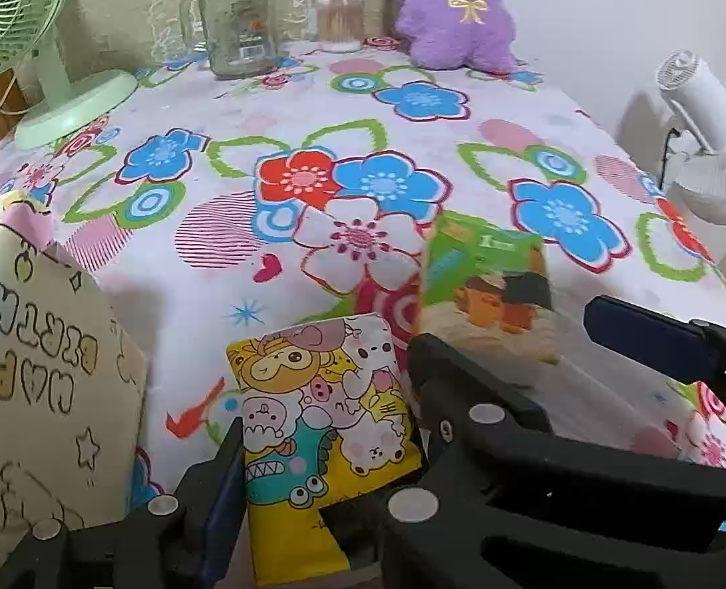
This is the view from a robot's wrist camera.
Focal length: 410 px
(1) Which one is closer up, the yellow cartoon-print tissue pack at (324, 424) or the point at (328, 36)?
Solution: yellow cartoon-print tissue pack at (324, 424)
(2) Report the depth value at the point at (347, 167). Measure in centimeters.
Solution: 25.3
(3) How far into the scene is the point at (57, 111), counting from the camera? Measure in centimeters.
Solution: 33.4
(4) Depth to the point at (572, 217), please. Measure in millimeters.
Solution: 228
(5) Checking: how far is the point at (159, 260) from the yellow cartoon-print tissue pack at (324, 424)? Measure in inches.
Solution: 5.9
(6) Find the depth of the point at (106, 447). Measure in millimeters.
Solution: 106
